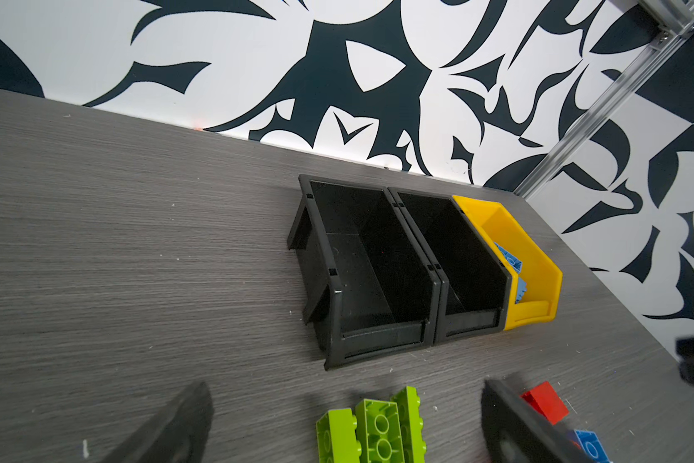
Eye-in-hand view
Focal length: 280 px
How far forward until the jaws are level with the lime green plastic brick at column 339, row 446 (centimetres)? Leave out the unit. 5.1
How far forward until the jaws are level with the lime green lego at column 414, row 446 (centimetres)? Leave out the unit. 6.4
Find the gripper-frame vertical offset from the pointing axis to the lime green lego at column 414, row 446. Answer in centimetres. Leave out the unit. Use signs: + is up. -14.4
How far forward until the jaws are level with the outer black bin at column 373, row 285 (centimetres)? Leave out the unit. 22.7
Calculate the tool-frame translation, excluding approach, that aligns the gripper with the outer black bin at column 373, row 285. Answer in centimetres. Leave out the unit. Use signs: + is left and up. [-4.1, -11.8]
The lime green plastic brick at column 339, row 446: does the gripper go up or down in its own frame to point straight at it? down
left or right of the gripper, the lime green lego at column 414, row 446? right
